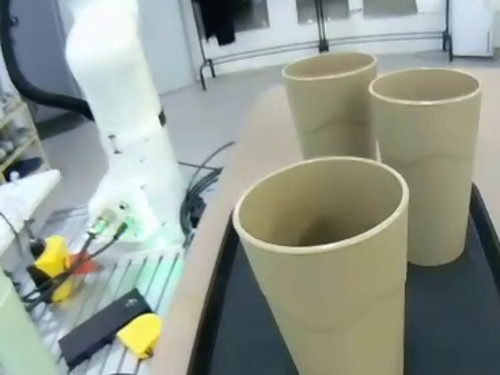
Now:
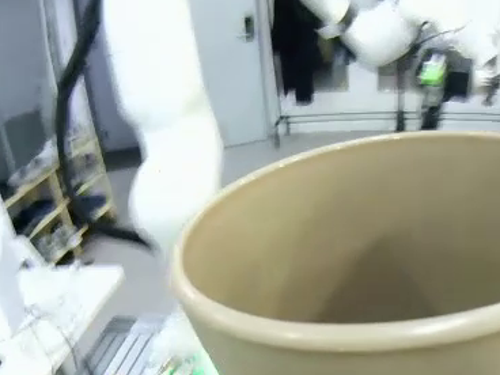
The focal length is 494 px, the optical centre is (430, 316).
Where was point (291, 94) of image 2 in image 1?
[213, 37]
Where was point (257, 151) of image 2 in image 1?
[186, 95]
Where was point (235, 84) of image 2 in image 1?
[159, 34]
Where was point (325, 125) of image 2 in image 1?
[249, 62]
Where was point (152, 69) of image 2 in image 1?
out of view
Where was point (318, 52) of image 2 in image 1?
out of view
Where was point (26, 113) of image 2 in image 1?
out of view
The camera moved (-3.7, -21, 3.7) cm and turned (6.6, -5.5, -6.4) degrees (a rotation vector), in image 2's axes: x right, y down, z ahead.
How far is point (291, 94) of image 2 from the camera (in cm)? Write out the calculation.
Match in image 1: (213, 37)
Lens distortion: too large to triangulate
Depth by eye ≈ 349.0 cm
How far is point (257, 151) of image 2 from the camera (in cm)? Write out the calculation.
Match in image 1: (186, 95)
Lens distortion: too large to triangulate
Depth by eye ≈ 356.9 cm
